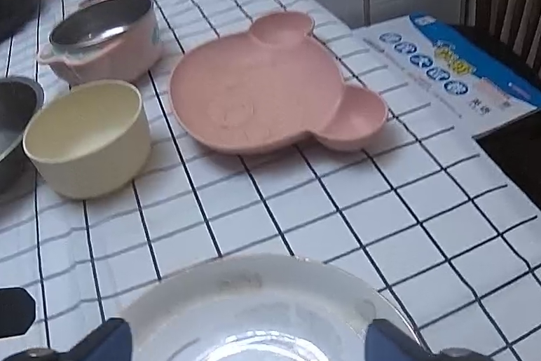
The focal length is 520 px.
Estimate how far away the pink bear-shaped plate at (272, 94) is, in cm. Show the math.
Actual size: about 16.6 cm
Edges: (169, 88), (346, 79)
Size in pixels = sqrt((346 - 169)^2 + (88 - 79)^2) = 177 px
Distance = focal length * actual size / size in pixels = 520 * 16.6 / 177 = 48.8 cm
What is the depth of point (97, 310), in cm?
35.2
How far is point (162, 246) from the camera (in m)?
0.39
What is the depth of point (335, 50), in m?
0.53
